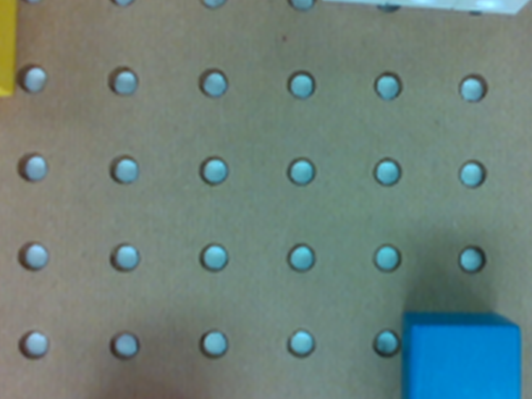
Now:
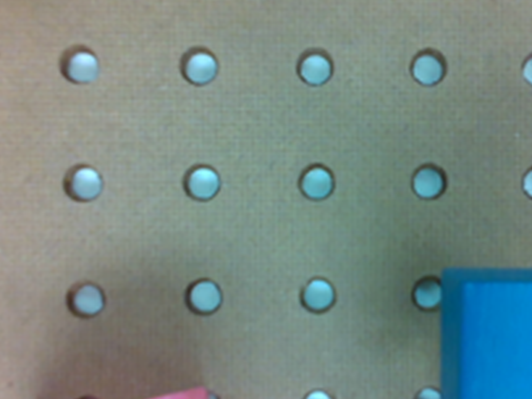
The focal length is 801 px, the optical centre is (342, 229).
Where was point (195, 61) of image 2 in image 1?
[211, 166]
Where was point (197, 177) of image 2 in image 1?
[211, 253]
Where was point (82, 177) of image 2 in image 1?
[124, 252]
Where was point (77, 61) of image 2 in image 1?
[122, 166]
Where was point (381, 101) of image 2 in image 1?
[351, 197]
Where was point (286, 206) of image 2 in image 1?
[278, 276]
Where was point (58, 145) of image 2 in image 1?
[107, 229]
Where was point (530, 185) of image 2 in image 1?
[465, 261]
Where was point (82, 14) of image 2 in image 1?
[126, 132]
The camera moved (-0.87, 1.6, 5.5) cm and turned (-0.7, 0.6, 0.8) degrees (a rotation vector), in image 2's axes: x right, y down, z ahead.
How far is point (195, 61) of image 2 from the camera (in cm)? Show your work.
Match in image 1: (211, 166)
Lens distortion: small
Without the rotation = (211, 166) rotated by (0.7, -0.6, -0.8) degrees = (201, 158)
Disparity in y = 158 - 61 = 97 px
Pixels from centre = 158 - 229 = -71 px
Depth = (focal length · move down - pixels from centre · move ahead) / disparity = (801 · 1.6 - (-71) · 5.5) / 97 = (1281.6 - (-390.5)) / 97 = 1672.1 / 97 = 17.2 cm
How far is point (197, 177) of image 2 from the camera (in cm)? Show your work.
Match in image 1: (211, 253)
Lens distortion: small
Without the rotation = (211, 253) rotated by (0.7, -0.6, -0.8) degrees = (203, 245)
Disparity in y = 245 - 177 = 68 px
Pixels from centre = 245 - 229 = 16 px
Depth = (focal length · move down - pixels from centre · move ahead) / disparity = (801 · 1.6 - 16 · 5.5) / 68 = (1281.6 - 88) / 68 = 1193.6 / 68 = 17.6 cm
